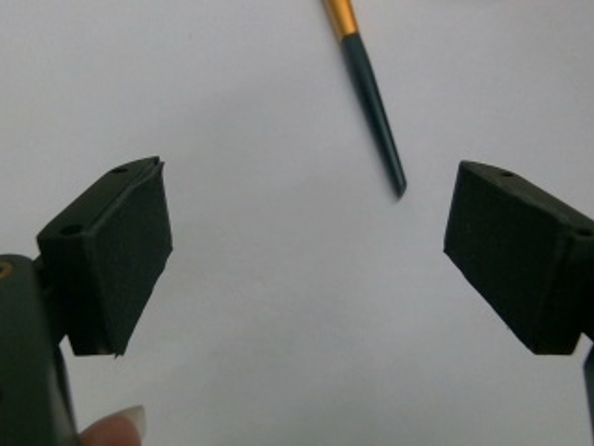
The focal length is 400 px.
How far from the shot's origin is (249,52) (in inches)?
9.70

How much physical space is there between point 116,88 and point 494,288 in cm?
22.5

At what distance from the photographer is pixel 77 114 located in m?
0.223

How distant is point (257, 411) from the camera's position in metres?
0.173

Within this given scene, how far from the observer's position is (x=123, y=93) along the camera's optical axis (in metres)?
0.230

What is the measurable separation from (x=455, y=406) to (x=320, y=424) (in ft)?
0.201

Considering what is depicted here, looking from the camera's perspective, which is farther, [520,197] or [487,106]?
[487,106]

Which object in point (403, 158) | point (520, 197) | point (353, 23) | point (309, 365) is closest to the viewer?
point (520, 197)

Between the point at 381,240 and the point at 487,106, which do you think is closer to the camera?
the point at 381,240

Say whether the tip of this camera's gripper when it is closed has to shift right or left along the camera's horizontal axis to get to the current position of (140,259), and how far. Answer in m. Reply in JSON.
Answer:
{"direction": "left", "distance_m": 0.037}

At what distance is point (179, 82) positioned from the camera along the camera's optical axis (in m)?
0.235

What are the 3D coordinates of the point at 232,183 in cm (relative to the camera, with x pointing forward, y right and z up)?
(21.3, -3.4, 2.1)

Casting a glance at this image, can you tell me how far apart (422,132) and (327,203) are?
0.237 feet

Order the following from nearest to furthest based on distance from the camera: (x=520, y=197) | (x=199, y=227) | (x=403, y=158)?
(x=520, y=197) → (x=199, y=227) → (x=403, y=158)

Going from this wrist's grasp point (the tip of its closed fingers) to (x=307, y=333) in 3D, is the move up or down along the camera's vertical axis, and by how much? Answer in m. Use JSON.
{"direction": "down", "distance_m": 0.056}

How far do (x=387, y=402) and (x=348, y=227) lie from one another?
0.083 m

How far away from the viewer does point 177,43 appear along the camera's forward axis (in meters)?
0.246

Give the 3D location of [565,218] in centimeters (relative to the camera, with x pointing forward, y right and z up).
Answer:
(7.8, 5.2, 0.1)

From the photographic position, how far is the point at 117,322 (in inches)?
3.15

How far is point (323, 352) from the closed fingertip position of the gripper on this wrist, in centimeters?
10.0

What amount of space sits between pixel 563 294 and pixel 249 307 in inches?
5.34

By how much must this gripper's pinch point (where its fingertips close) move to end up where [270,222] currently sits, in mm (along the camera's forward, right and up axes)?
(99, -16, -4)

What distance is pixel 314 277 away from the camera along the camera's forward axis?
197 mm

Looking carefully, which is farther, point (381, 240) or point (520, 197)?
point (381, 240)

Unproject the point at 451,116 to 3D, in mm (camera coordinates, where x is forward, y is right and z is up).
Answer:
(238, 91, 63)

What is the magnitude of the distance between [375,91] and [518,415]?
6.97 inches

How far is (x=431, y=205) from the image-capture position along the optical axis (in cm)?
21.6
